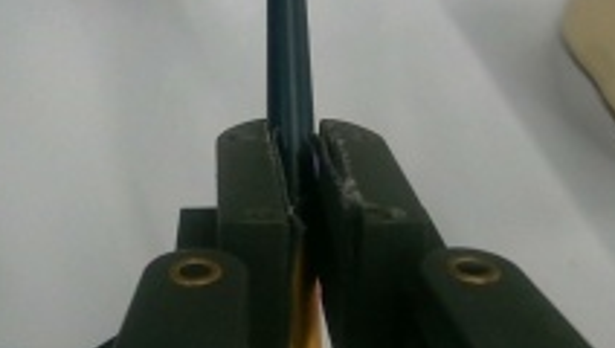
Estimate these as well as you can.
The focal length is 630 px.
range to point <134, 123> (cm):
19.9
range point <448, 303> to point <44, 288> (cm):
13.4
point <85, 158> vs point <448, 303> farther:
point <85, 158>
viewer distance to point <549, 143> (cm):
22.0
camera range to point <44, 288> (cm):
16.9
